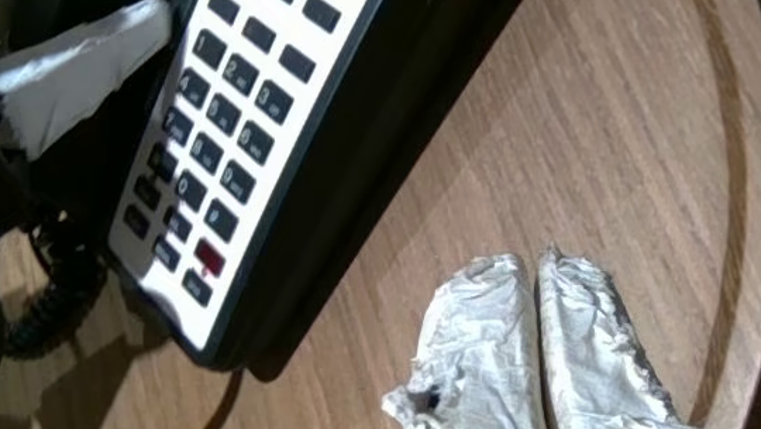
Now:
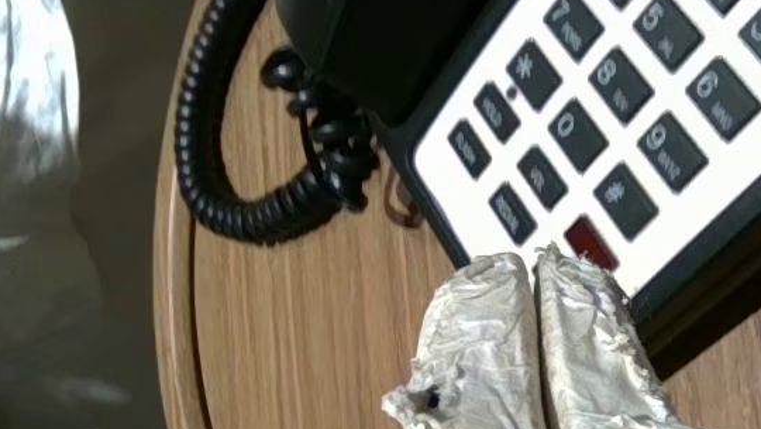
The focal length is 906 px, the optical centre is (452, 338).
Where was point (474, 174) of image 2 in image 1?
[144, 238]
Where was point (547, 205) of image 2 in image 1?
[185, 241]
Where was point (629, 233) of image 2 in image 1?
[229, 239]
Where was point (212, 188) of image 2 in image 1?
out of view
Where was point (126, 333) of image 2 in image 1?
out of view
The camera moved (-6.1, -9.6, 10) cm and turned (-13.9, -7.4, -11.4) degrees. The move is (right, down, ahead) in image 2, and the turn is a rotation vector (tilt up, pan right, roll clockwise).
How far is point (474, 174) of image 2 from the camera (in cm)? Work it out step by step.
Same point in image 1: (144, 238)
Lens distortion: small
Without the rotation = (144, 238) rotated by (13.9, 7.4, 11.4) degrees = (302, -37)
Disparity in y = -37 - 174 = -211 px
Pixels from centre = -37 - 338 = -375 px
Depth = (focal length * move down - pixels from centre * move ahead) / disparity = (906 * (-9.6) - (-375) * 10) / (-211) = (-8697.6 - (-3750)) / (-211) = -4947.6 / (-211) = 23.4 cm
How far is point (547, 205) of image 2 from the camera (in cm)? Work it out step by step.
Same point in image 1: (185, 241)
Lens distortion: small
Without the rotation = (185, 241) rotated by (13.9, 7.4, 11.4) degrees = (343, -27)
Disparity in y = -27 - 205 = -232 px
Pixels from centre = -27 - 338 = -365 px
Depth = (focal length * move down - pixels from centre * move ahead) / disparity = (906 * (-9.6) - (-365) * 10) / (-232) = (-8697.6 - (-3650)) / (-232) = -5047.6 / (-232) = 21.8 cm
